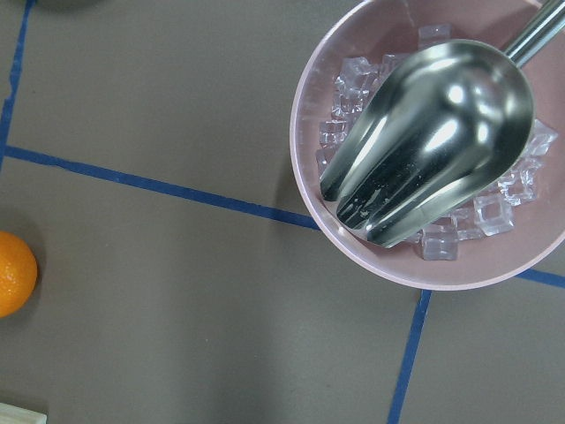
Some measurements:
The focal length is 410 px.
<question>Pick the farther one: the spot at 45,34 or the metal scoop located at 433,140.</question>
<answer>spot at 45,34</answer>
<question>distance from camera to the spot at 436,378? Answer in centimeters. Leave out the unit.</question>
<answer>36.2</answer>
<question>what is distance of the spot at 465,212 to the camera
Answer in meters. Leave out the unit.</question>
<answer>0.313</answer>
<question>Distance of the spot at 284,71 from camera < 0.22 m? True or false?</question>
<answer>False.</answer>
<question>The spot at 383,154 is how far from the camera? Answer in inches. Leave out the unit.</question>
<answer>11.0</answer>
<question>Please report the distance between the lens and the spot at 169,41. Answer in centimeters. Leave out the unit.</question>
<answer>36.0</answer>
